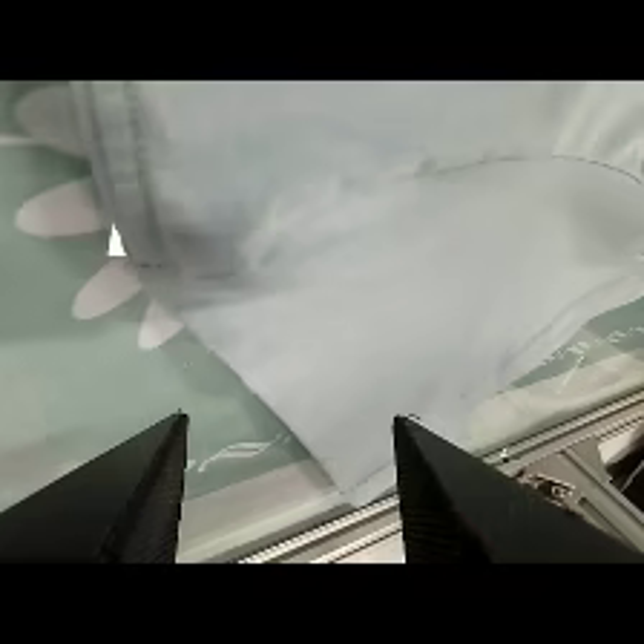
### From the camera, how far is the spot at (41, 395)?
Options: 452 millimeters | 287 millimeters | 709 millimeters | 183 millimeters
183 millimeters

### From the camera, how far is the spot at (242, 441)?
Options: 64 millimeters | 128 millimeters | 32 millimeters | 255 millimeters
255 millimeters

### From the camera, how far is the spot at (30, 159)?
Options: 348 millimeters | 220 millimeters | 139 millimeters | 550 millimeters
139 millimeters

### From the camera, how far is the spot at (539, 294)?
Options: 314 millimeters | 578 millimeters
314 millimeters

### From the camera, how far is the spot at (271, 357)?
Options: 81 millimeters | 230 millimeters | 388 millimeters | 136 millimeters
230 millimeters

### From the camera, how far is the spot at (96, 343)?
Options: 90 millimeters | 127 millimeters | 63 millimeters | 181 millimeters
181 millimeters

